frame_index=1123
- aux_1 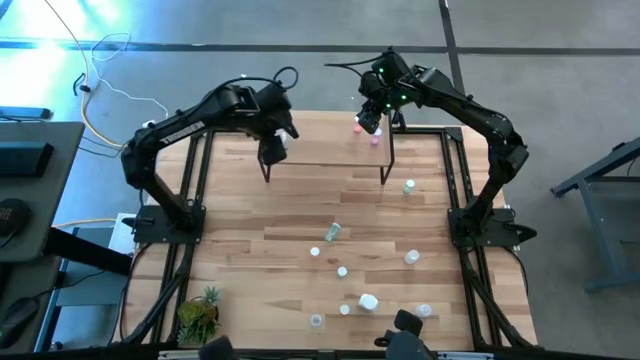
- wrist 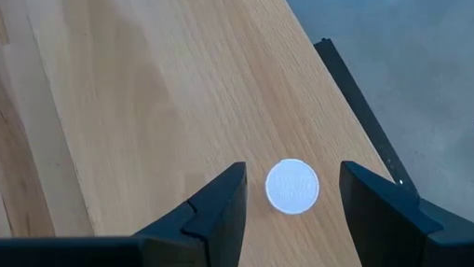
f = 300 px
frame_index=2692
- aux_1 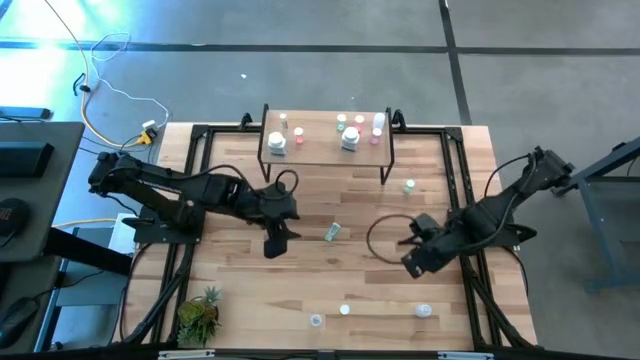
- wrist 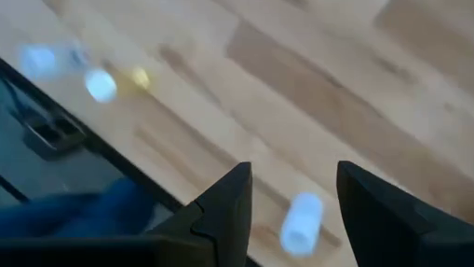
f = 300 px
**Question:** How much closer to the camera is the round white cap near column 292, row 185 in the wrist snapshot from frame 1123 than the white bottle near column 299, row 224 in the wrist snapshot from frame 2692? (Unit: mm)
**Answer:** 120

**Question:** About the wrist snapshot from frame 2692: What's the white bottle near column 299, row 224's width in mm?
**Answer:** 34

